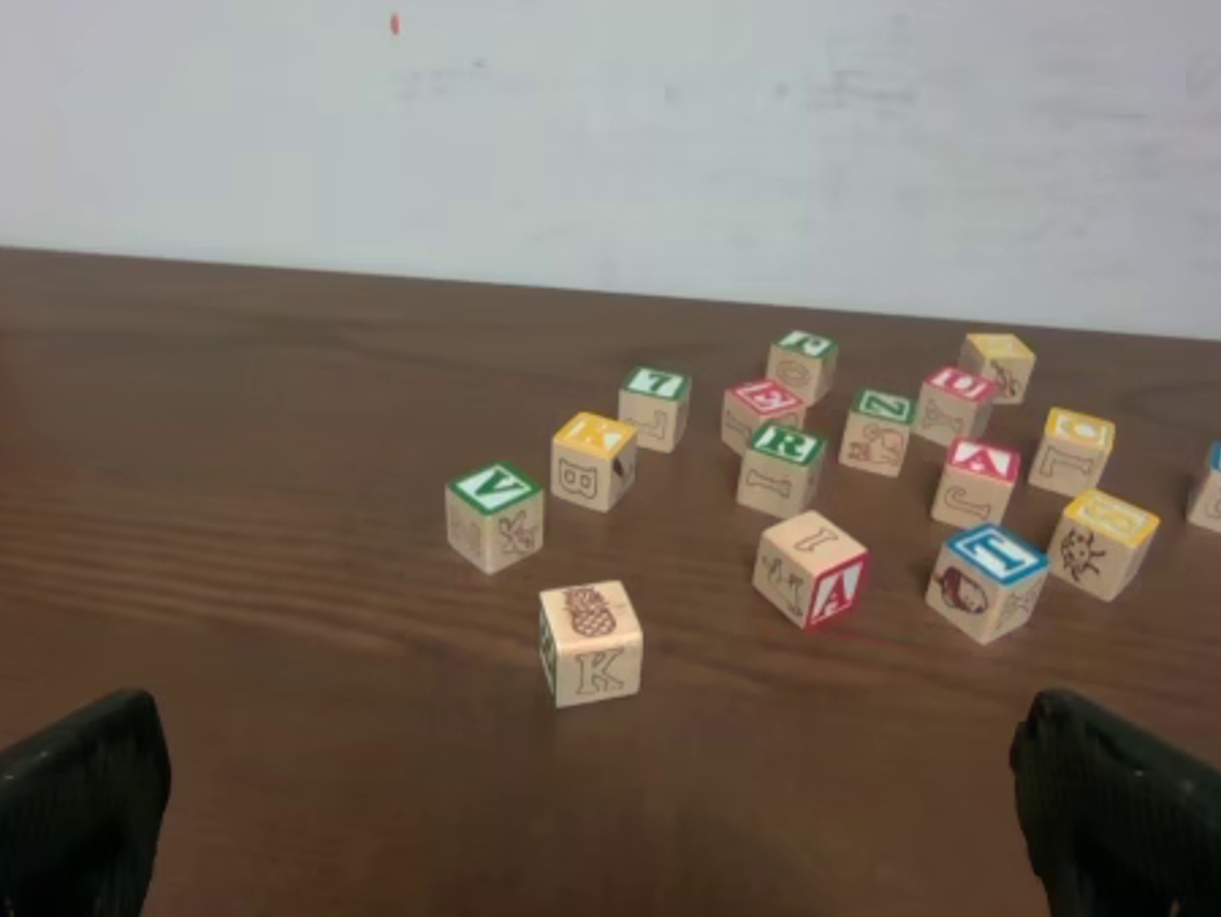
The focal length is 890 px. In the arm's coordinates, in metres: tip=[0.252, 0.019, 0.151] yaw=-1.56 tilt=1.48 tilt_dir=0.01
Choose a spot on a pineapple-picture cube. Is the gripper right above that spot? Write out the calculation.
Pineapple-picture cube: at (592, 636)
Going straight down, the gripper lands: below the image
Error right in the image: about 0.010 m
Error up in the image: about 0.152 m
Image right, in the arm's axes = (cos(yaw), sin(yaw)) = (cos(-1.56), sin(-1.56)) = (0.011, -1.000)
Image up, in the arm's axes = (-sin(yaw), cos(yaw)) = (1.000, 0.011)
Move = error right * image right + error up * image up = 0.010 * (0.011, -1.000) + 0.152 * (1.000, 0.011) = (0.152, -0.008) m
New position = tip + move = (0.252, 0.019) + (0.152, -0.008) = (0.404, 0.011) m
Distance to move = sqrt(0.152^2 + (-0.008)^2) = 0.152 m
Lined up (within 0.02 m)? 0.152 >= 0.02, so no
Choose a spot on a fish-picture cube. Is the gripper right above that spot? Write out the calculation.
Fish-picture cube: at (991, 568)
Going straight down, the gripper lands: below the image
Error right in the image: about 0.160 m
Error up in the image: about 0.192 m
Image right, in the arm's axes = (cos(yaw), sin(yaw)) = (cos(-1.56), sin(-1.56)) = (0.011, -1.000)
Image up, in the arm's axes = (-sin(yaw), cos(yaw)) = (1.000, 0.011)
Move = error right * image right + error up * image up = 0.160 * (0.011, -1.000) + 0.192 * (1.000, 0.011) = (0.194, -0.158) m
New position = tip + move = (0.252, 0.019) + (0.194, -0.158) = (0.446, -0.139) m
Distance to move = sqrt(0.194^2 + (-0.158)^2) = 0.250 m
Lined up (within 0.02 m)? 0.250 >= 0.02, so no
